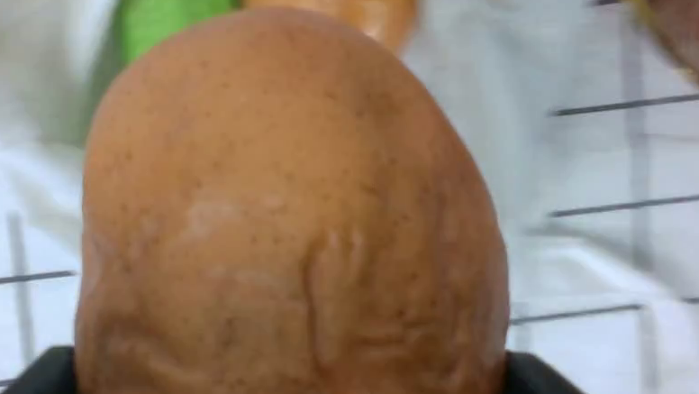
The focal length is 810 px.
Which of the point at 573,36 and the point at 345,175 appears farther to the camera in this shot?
the point at 573,36

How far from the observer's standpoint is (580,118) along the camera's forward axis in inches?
12.85

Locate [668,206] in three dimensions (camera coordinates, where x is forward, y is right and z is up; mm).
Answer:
(331, 123, -4)

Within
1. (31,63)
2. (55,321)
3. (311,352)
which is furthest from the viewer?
(55,321)

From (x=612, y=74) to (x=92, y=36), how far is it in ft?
0.648

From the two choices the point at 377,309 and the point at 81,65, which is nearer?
the point at 377,309

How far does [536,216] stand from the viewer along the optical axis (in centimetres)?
32.4

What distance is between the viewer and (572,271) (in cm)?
32.3

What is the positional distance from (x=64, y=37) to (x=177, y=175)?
181mm

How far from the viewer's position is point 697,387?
332 millimetres

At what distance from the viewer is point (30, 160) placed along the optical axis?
0.236 meters

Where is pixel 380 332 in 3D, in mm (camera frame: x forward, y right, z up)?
(87, 3, -14)

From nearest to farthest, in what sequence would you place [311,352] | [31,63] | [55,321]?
1. [311,352]
2. [31,63]
3. [55,321]

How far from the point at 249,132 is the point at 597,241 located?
26.2cm

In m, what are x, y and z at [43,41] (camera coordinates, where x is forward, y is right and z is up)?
(0.247, -0.095, 0.049)

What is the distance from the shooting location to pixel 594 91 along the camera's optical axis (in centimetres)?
32.7

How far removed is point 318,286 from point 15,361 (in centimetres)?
26.1

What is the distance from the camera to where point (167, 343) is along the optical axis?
0.283 ft

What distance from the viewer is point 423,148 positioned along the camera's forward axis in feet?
0.314

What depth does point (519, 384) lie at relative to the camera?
0.105m

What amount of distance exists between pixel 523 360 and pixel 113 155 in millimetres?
61

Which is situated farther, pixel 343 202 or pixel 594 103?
pixel 594 103
